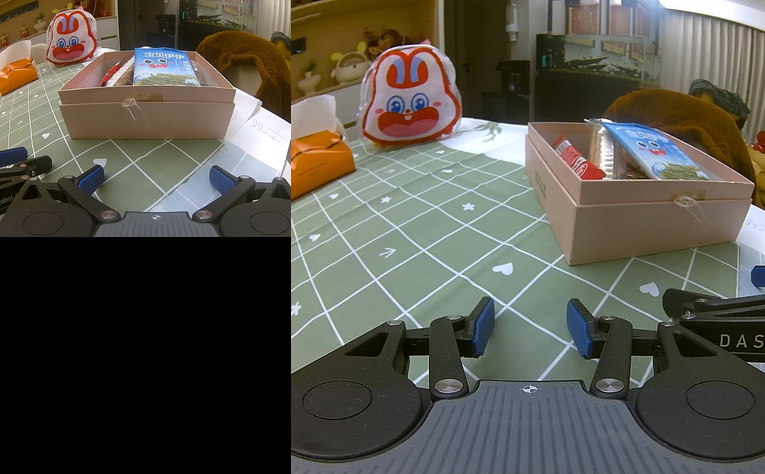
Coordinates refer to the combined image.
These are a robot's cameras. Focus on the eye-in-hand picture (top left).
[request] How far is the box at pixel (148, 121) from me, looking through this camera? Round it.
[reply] roughly 0.17 m
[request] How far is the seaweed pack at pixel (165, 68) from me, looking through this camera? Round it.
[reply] roughly 0.21 m
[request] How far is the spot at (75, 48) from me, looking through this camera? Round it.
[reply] roughly 0.49 m
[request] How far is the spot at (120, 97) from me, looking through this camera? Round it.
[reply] roughly 0.16 m
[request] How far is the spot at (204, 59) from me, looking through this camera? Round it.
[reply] roughly 0.25 m
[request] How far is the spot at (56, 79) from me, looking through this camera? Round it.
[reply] roughly 0.40 m
